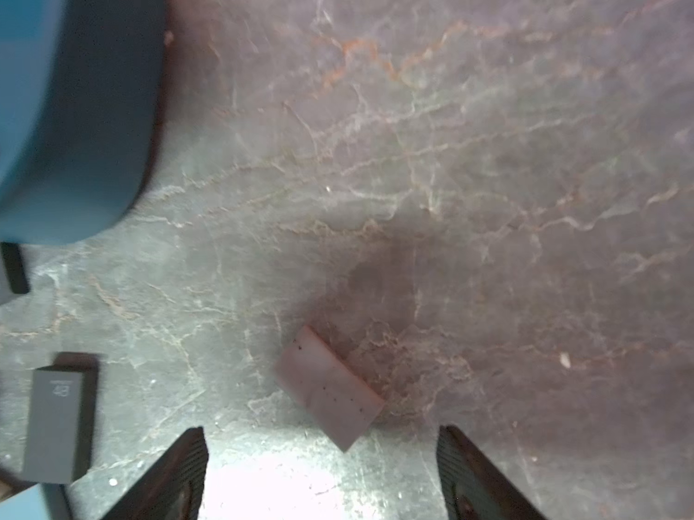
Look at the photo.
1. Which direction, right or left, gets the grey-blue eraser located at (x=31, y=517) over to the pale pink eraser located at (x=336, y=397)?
Right.
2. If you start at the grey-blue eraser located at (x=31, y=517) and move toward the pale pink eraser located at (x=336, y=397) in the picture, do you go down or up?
Up.
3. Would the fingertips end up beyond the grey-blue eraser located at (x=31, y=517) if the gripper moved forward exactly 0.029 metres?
Yes.
